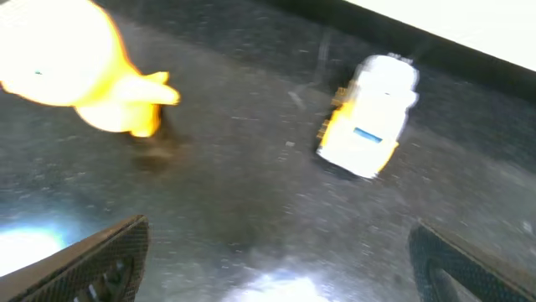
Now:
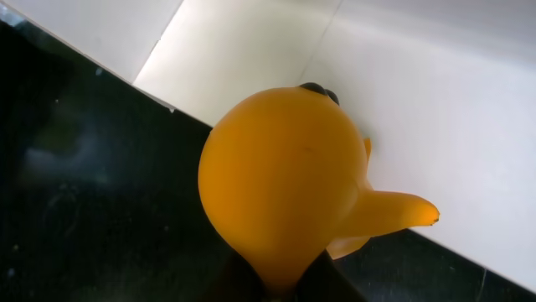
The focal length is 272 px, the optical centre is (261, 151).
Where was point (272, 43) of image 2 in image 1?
out of view
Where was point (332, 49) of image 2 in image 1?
out of view
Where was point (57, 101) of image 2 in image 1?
out of view
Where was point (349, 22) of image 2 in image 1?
out of view
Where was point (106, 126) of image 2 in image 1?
out of view
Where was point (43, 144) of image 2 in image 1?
out of view
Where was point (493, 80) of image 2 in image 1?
out of view
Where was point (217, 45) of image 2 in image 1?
out of view
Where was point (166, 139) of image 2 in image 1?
out of view
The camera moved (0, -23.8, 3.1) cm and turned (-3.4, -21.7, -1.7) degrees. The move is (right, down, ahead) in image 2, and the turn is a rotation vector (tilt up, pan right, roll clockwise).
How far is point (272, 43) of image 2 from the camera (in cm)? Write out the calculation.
In image 1: out of view, so can't triangulate
Depth ~ 24.3 cm
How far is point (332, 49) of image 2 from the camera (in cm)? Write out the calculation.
In image 1: out of view, so can't triangulate
Depth ~ 22.6 cm
